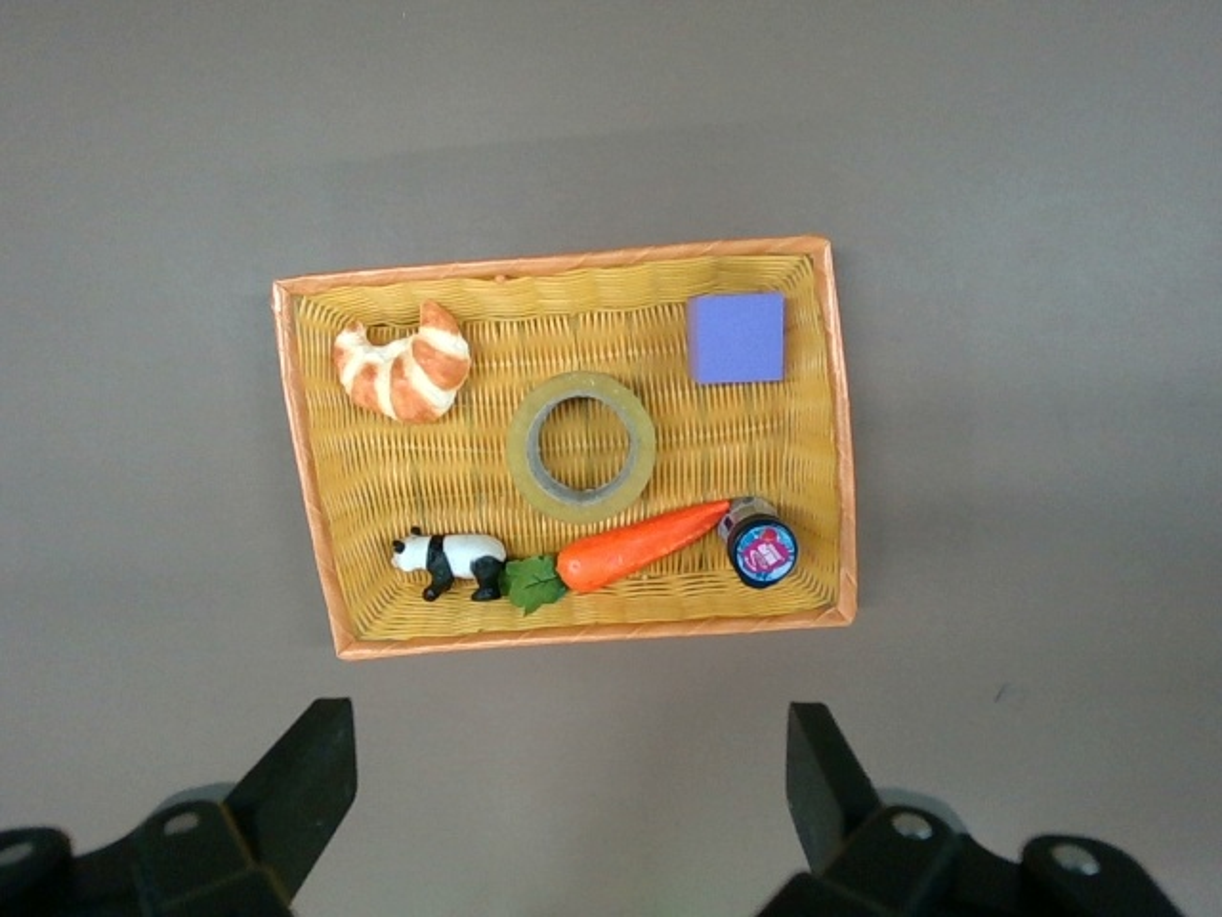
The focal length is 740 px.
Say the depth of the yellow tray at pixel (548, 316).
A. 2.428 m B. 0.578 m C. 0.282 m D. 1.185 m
B. 0.578 m
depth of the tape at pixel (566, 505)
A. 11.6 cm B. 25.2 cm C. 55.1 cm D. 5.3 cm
C. 55.1 cm
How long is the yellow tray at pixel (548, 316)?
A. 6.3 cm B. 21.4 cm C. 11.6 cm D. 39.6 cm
D. 39.6 cm
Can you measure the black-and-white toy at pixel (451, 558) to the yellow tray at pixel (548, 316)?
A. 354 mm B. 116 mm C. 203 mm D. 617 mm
C. 203 mm
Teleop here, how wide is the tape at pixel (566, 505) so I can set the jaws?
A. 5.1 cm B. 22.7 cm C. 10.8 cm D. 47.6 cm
C. 10.8 cm
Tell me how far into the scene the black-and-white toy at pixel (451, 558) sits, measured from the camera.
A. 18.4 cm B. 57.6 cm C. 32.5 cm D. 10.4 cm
B. 57.6 cm
